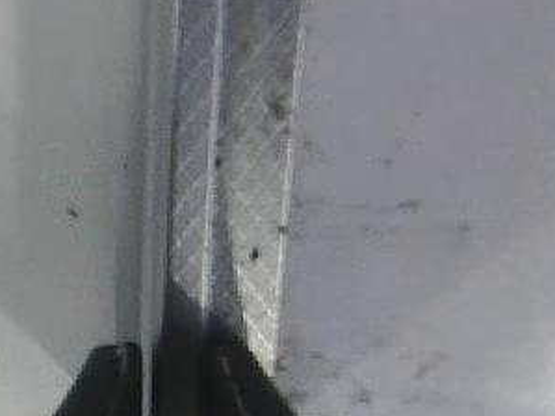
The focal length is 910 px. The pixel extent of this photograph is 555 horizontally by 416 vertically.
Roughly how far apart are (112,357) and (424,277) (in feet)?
0.176

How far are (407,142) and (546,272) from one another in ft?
0.109

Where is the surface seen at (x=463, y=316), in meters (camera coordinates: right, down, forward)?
(0.028, 0.017, 0.146)

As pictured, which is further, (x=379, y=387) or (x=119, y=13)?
(x=379, y=387)

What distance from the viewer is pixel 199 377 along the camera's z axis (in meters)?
0.124

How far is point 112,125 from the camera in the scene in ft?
0.418

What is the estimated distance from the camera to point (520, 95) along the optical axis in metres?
0.135

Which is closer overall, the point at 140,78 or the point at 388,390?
the point at 140,78

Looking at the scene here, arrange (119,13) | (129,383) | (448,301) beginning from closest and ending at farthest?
(129,383)
(119,13)
(448,301)

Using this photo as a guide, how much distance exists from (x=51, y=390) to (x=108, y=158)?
39 millimetres

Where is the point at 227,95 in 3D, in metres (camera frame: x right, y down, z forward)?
(-0.007, -0.015, 0.120)

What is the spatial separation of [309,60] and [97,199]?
3.7 centimetres

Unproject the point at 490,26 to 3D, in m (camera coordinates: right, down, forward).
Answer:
(0.029, -0.025, 0.130)

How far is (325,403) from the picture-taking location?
14.4cm

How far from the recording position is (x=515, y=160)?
139 millimetres

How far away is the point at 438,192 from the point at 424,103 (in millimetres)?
14

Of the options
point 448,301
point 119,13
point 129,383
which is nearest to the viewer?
point 129,383

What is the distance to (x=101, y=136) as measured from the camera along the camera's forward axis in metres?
0.128

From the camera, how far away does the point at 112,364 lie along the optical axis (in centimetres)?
10.7

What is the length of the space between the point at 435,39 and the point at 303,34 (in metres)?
0.019

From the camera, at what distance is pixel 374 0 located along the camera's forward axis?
0.122m

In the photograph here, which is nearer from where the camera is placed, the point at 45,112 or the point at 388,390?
the point at 45,112

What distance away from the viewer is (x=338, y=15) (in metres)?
0.121
